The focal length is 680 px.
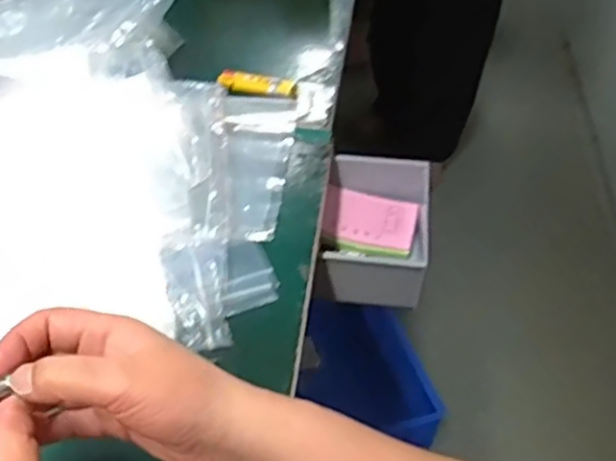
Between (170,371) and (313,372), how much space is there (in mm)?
1117

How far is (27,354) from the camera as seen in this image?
31.8cm

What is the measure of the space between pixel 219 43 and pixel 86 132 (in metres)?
0.47

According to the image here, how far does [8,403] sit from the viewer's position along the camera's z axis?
295 mm

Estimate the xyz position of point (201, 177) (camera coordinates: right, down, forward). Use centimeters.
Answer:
(-8.3, -3.7, 52.5)

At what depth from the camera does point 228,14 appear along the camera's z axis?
1.01 metres

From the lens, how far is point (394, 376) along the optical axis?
133.5 cm

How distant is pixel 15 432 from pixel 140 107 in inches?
13.80

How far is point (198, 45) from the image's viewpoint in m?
1.00

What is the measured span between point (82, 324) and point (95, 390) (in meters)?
0.05

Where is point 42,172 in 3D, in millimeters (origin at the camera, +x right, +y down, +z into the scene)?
(-220, -44, 561)

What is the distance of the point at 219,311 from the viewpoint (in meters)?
0.46

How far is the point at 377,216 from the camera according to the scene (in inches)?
26.86

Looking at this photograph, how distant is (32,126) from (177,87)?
129mm

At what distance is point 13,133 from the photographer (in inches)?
22.78

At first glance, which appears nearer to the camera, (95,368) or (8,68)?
(95,368)

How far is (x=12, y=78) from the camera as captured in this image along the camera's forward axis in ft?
2.04

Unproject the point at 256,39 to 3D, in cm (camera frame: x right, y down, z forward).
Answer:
(-7.7, -26.3, 101.1)

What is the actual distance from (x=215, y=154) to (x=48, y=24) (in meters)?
0.24
